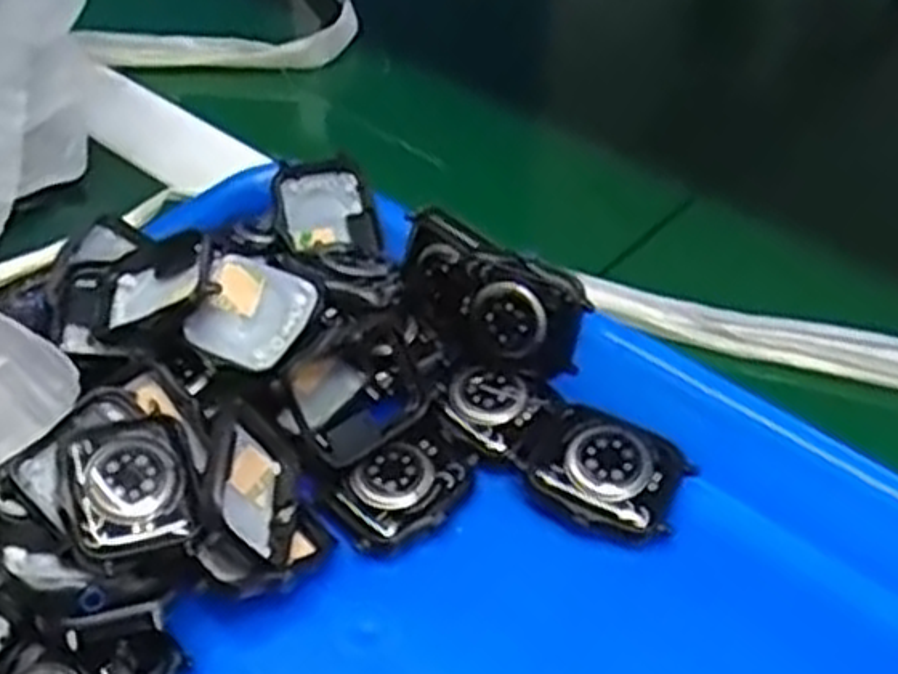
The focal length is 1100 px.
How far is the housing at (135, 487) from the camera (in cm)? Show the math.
Edges: (114, 421), (137, 554)
Real size ≈ 3.7 cm
Size in pixels = √((137 − 114)² + (554 − 421)²) = 135 px
Depth = focal length × real size / size in pixels = 1100 × 3.7 / 135 = 30.1 cm
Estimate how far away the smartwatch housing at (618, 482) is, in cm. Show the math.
Edges: (524, 434), (675, 496)
Real size ≈ 5.0 cm
Size in pixels = √((675 − 524)² + (496 − 434)²) = 163 px
Depth = focal length × real size / size in pixels = 1100 × 5.0 / 163 = 33.7 cm
